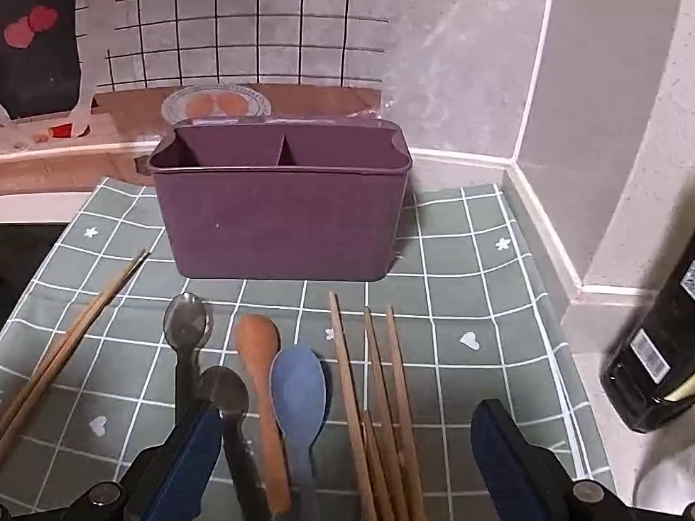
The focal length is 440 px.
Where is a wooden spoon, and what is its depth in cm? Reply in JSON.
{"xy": [260, 397], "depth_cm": 26.7}
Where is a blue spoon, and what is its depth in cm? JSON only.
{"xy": [299, 412], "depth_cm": 25.7}
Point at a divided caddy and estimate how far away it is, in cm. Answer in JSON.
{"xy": [278, 213], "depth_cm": 30.8}
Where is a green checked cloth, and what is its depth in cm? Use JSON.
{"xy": [492, 348], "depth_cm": 30.9}
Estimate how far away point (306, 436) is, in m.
0.250
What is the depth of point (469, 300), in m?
0.345
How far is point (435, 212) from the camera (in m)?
0.424
